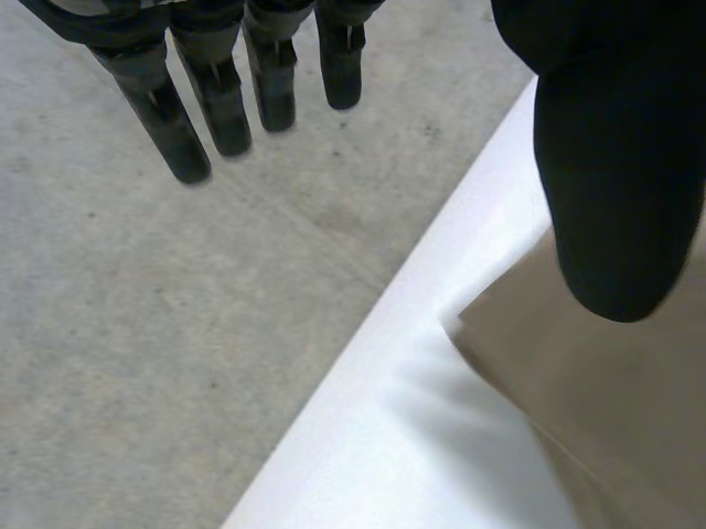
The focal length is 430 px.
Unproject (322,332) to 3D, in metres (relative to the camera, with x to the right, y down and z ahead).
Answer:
(-0.038, 0.077, 0.521)

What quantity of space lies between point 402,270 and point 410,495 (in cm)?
34.2

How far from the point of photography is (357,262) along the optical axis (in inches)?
21.27

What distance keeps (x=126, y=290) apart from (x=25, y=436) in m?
0.173

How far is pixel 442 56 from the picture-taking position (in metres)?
0.596

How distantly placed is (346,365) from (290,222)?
0.601 feet

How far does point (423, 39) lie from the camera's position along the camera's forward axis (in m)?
0.590

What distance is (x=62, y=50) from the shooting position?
47.5cm

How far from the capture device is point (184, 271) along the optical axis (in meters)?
0.488

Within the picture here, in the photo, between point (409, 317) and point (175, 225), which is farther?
point (175, 225)

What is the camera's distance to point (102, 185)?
0.474 metres

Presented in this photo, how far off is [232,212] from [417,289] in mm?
235

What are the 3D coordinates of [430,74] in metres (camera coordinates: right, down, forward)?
(0.105, -0.265, 0.588)

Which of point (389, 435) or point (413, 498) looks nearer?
point (413, 498)

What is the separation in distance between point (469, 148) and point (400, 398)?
40.8 centimetres

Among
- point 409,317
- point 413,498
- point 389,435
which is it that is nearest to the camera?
point 413,498

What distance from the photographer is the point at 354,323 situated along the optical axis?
1.745 feet

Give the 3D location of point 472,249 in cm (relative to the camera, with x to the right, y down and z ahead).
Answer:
(10.2, -1.6, 37.3)

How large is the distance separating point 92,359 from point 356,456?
0.324 metres

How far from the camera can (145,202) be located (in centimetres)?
48.4

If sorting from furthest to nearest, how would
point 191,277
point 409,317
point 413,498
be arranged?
point 191,277 → point 409,317 → point 413,498

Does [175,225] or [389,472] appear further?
[175,225]

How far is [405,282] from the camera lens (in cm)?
48.7
